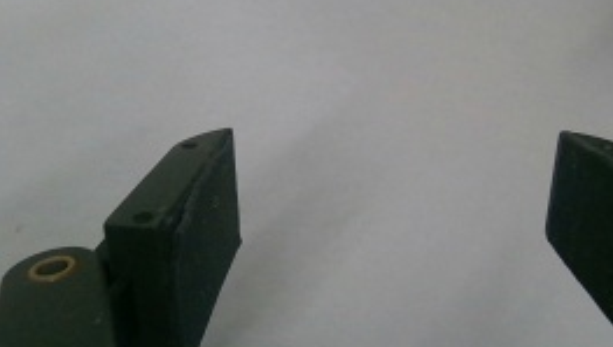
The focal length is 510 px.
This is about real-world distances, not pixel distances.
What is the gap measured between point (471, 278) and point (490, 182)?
1.47 inches

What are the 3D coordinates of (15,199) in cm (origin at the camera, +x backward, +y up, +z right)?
(-13.5, -0.6, -7.4)

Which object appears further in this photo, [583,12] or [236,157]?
[583,12]

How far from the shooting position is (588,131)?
202 millimetres

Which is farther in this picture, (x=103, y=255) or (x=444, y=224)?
(x=444, y=224)

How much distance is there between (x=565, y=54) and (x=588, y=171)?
0.504ft

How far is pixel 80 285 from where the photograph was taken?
68 millimetres

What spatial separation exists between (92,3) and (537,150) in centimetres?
16.6

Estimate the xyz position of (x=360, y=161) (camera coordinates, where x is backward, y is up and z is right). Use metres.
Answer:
(-0.167, 0.004, 0.018)

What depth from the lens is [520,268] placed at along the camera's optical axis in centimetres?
16.6

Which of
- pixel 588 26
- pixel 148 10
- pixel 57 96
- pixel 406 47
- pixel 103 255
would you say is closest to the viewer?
pixel 103 255

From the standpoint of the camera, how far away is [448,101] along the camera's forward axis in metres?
0.188

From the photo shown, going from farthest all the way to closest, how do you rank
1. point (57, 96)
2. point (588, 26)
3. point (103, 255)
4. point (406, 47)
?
point (588, 26) > point (406, 47) > point (57, 96) > point (103, 255)

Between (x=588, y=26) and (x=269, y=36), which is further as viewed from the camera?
(x=588, y=26)

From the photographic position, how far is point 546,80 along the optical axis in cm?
20.8

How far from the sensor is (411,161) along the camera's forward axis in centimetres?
17.2

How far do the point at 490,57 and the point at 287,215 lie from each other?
114 mm

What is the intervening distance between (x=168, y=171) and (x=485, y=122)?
0.455 feet

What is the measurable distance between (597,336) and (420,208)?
74 mm

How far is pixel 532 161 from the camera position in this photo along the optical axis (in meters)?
0.187

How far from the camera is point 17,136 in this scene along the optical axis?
0.463ft

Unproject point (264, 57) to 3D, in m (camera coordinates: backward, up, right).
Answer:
(-0.173, 0.040, -0.014)

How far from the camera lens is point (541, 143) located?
0.192 metres
